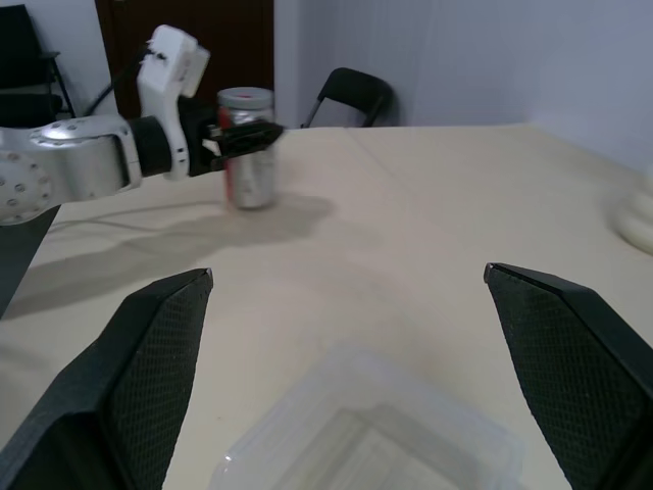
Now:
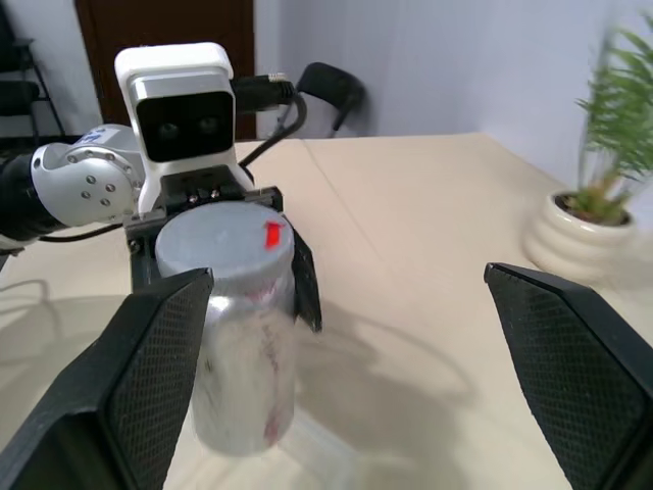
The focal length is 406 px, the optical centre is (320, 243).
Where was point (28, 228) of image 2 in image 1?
moved
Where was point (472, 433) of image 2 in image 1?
hidden
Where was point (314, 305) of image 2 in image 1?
moved
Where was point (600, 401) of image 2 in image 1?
on the gripper
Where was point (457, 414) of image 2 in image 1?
hidden
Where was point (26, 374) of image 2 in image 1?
[64, 351]
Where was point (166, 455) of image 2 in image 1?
on the gripper
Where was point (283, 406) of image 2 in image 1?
moved
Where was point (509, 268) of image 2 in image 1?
on the gripper
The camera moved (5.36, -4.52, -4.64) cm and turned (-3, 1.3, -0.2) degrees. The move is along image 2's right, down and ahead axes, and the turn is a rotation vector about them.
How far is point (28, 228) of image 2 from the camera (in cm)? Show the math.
Match in image 1: it moved, so can't triangulate
Estimated depth: about 27.4 cm
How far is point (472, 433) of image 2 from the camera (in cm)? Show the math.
Match in image 1: hidden, so can't triangulate
Estimated depth: about 30.2 cm
